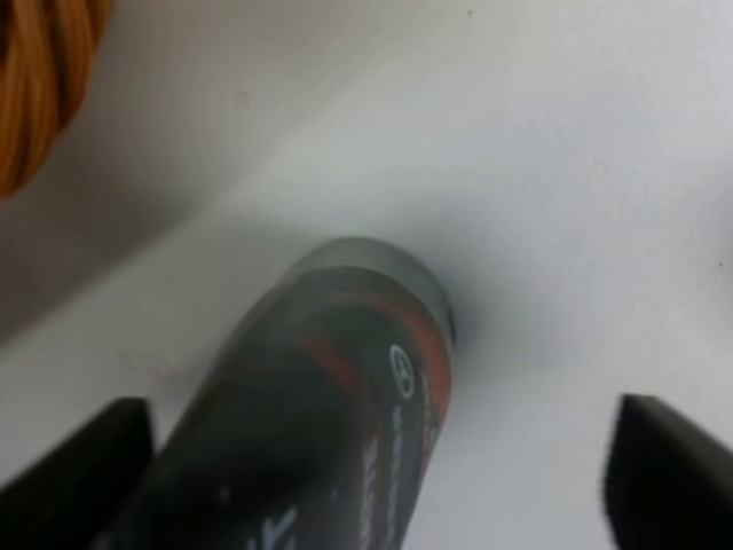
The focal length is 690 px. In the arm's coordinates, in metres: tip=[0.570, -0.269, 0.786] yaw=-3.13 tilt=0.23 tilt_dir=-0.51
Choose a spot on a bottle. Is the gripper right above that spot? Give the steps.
Bottle: at (331, 379)
Where the gripper would land: (391, 457)
Gap right in the picture ≈ -0.005 m
Gap up in the picture ≈ 0.024 m
Picture right, in the arm's axes = (cos(yaw), sin(yaw)) = (cos(-3.13), sin(-3.13)) = (-1.000, -0.012)
Picture up, in the arm's axes = (-sin(yaw), cos(yaw)) = (0.012, -1.000)
Move = gap right × picture right + gap up × picture up = -0.005 × (-1.000, -0.012) + 0.024 × (0.012, -1.000) = (0.005, -0.024) m
New position = tip + move = (0.570, -0.269) + (0.005, -0.024) = (0.575, -0.293) m
Distance to move = √(0.005² + (-0.024)²) = 0.025 m
Lined up (within 0.02 m)? 0.025 ≥ 0.02, so no
